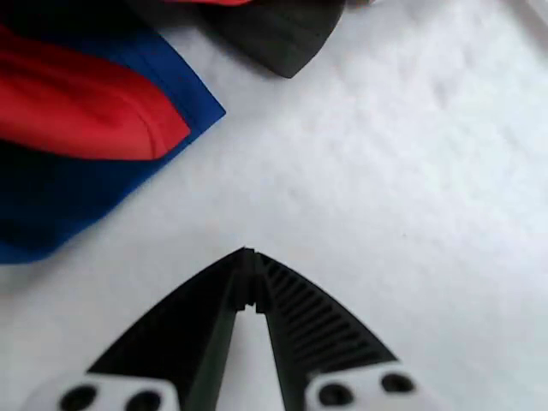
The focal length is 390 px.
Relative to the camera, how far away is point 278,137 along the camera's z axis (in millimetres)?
156

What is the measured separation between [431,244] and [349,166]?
4.3 centimetres

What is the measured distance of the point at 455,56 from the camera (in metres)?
0.159

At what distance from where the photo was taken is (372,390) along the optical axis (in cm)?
7.5

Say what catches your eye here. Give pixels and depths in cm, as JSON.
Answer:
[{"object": "folded blue cloth", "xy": [77, 198], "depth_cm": 14.4}]

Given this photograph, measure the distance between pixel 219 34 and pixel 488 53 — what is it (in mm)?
111

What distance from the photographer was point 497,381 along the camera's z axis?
14.1 cm

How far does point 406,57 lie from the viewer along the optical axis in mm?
159

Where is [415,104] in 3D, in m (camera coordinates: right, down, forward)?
(0.057, -0.041, 0.157)

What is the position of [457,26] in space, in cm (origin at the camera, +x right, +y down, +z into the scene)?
(7.6, -7.4, 16.1)

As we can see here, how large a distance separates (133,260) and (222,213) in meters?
0.038

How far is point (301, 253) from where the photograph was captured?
0.149 metres

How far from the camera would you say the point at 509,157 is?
15.3cm

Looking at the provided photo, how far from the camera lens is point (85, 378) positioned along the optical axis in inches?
2.93

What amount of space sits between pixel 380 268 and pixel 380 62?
0.084 metres
